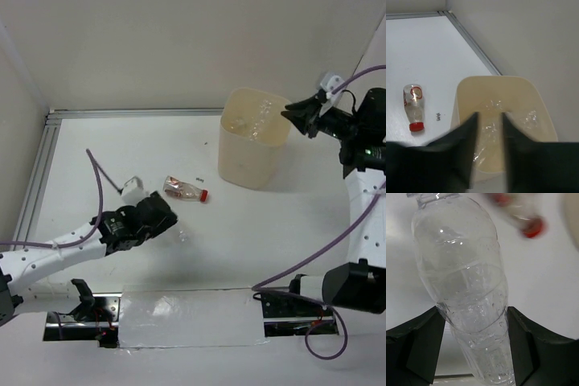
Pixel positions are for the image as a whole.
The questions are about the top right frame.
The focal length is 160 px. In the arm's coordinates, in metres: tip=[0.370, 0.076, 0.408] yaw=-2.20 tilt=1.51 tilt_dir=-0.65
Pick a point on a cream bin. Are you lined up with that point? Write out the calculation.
Cream bin: at (496, 80)
Where the gripper would land, going straight down: (446, 178)
Gap right in the picture ≈ 0.059 m
Gap up in the picture ≈ 0.179 m
Picture right, in the arm's axes = (cos(yaw), sin(yaw)) = (cos(-2.20), sin(-2.20)) = (-0.589, -0.808)
Picture up, in the arm's axes = (-sin(yaw), cos(yaw)) = (0.808, -0.589)
Move = gap right · picture right + gap up · picture up = 0.059 · (-0.589, -0.808) + 0.179 · (0.808, -0.589) = (0.110, -0.153) m
Target = tip + move = (0.370, 0.076) + (0.110, -0.153) = (0.480, -0.077) m
Length of the move = √(0.110² + (-0.153)²) = 0.188 m
Lined up (within 0.02 m)? 0.188 ≥ 0.02, so no
